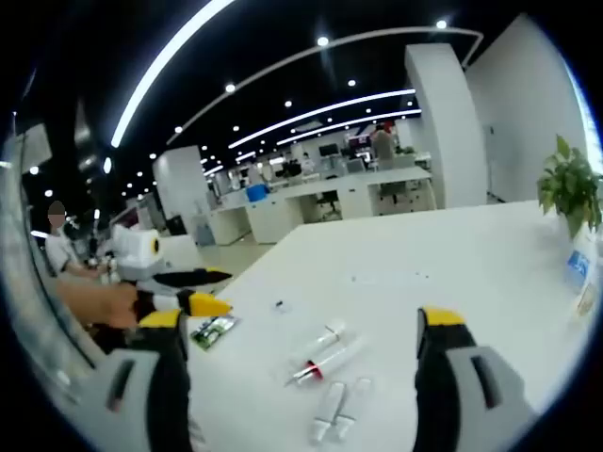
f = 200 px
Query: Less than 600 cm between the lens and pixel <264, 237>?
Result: yes
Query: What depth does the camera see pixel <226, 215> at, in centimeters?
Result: 368.4
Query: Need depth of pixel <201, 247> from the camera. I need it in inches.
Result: 160.9
